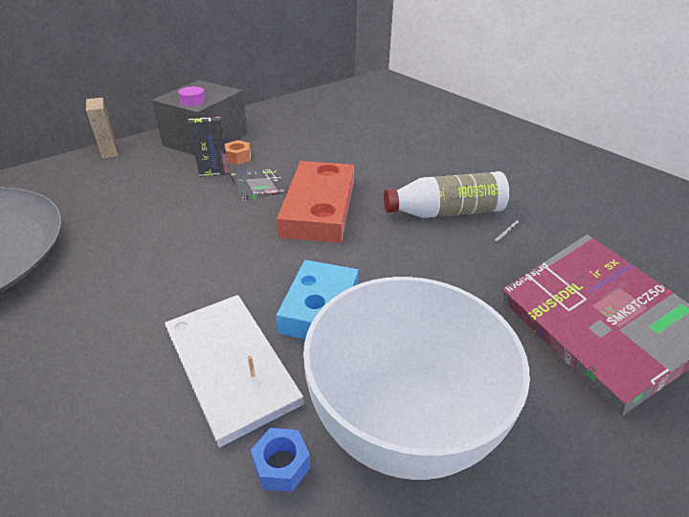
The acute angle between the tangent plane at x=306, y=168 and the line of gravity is 90 deg.
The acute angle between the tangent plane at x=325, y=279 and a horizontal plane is 0 deg.
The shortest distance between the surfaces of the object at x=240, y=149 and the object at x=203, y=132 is 0.8 inches.
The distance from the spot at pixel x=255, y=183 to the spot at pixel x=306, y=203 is 4.8 inches.
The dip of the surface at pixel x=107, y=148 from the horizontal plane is 90 deg.
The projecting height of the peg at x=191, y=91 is 0.6 inches.
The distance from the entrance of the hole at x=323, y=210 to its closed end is 0.5 inches.
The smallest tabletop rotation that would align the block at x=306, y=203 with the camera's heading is 6 deg.
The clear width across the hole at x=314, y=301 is 0.8 inches.
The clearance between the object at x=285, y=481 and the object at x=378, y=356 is 0.9 inches.
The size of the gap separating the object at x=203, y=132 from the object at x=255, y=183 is 0.4 inches.
